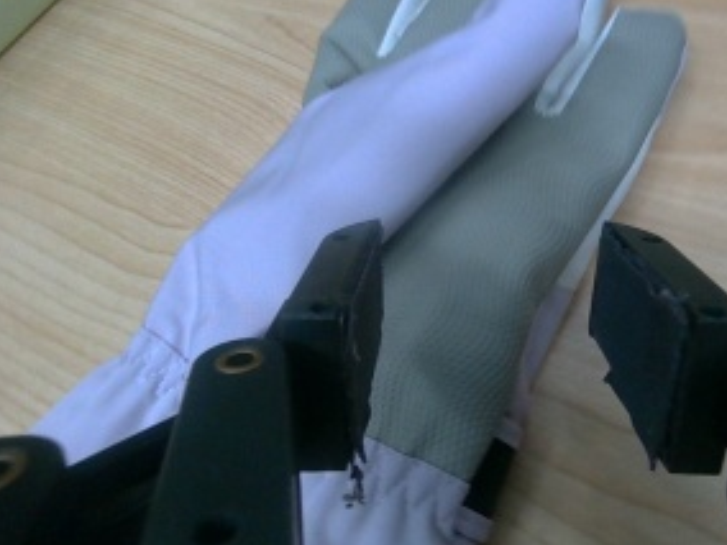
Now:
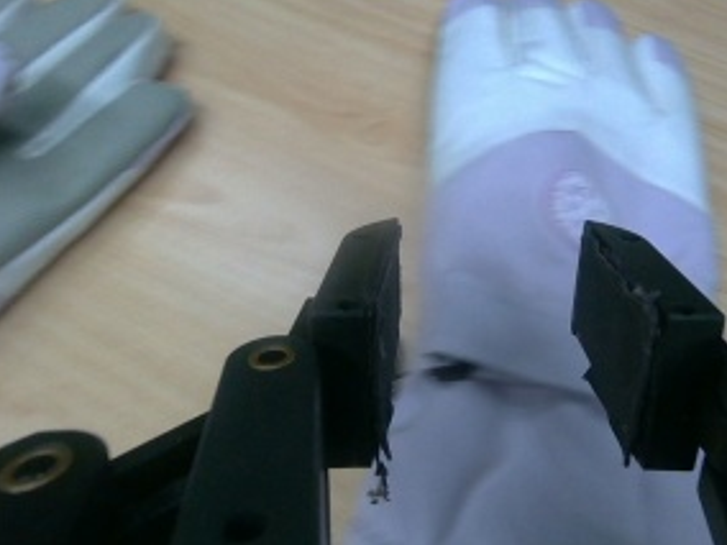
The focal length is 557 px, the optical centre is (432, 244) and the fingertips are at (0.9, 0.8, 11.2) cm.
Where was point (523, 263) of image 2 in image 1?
out of view
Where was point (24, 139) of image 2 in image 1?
[537, 93]
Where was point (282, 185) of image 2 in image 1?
out of view
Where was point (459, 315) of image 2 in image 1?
out of view
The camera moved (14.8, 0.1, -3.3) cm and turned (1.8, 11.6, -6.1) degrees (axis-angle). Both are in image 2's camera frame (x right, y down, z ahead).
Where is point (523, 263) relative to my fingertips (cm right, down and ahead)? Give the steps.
Match in image 1: out of view, so can't triangulate
Depth by eye ~ 16.9 cm
Right of the camera = (x - centre x) * depth / focal length = (523 - 432) * 16.9 / 557 = 2.8 cm
Down from the camera = (y - centre y) * depth / focal length = (263 - 244) * 16.9 / 557 = 0.6 cm
From the fingertips = (right, down, depth) - fingertips = (2.8, 0.6, 16.9) - (0.9, 0.8, 11.2) = (1.9, -0.2, 5.7) cm
Would the fingertips close on that exact spot? no
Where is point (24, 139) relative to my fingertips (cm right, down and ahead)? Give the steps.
Match in image 1: (537, 93)
Lens distortion: small
Without the rotation = (537, 93) rotated by (-1.8, -11.6, 6.1) degrees = (437, 120)
Shift in x = 437 - 24 = 413 px
Pixels from centre = 437 - 432 = 5 px
Depth = (focal length * move right - pixels from centre * move ahead) / shift = (557 * 14.8 - 5 * (-3.3)) / 413 = (8243.6 - (-16.5)) / 413 = 8260.1 / 413 = 20.0 cm
Right of the camera ~ -14.8 cm
Down from the camera ~ -3.8 cm
From the fingertips = (right, down, depth) - fingertips = (-14.8, -3.8, 20.0) - (0.9, 0.8, 11.2) = (-15.7, -4.6, 8.8) cm
Would the fingertips close on that exact spot? no
